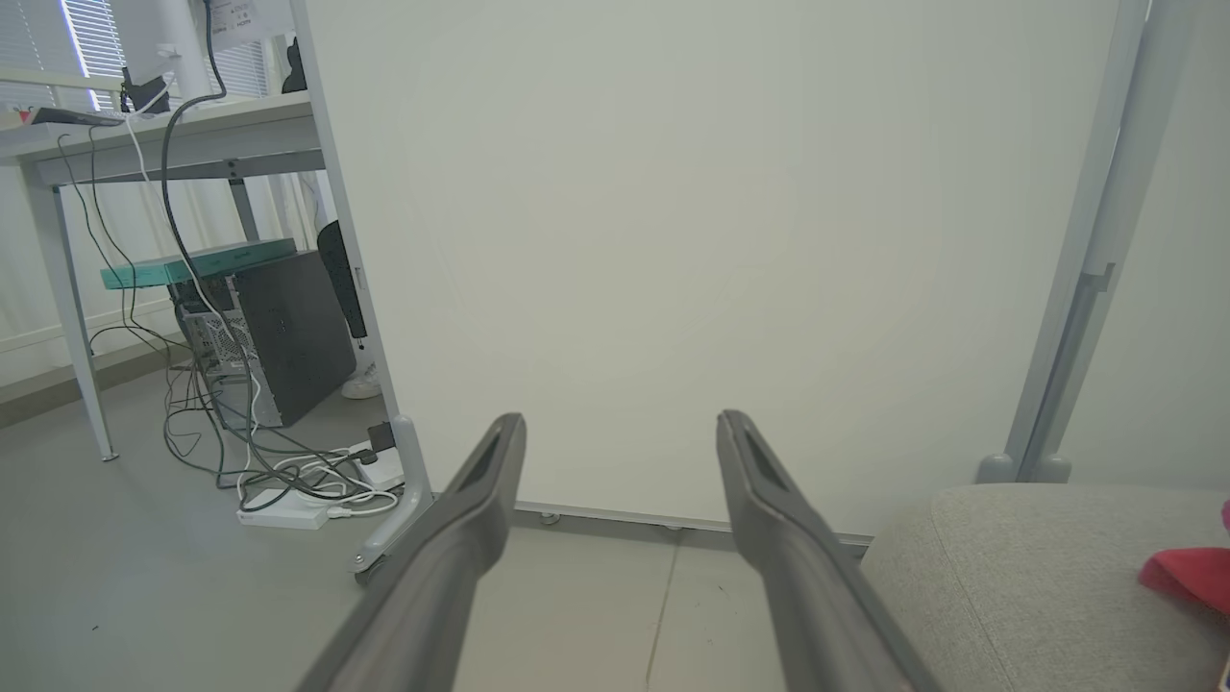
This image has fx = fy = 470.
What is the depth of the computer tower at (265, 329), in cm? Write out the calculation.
Actual size ≈ 44.9 cm
Edge pixels: (245, 268), (295, 420)
Size in the image = √((295 - 245)² + (420 - 268)²) = 160 px
Depth = focal length × actual size / size in the image = 470 × 44.9 / 160 = 131.9 cm
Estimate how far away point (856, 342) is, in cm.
60.8
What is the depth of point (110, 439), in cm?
124.4
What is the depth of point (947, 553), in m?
0.349
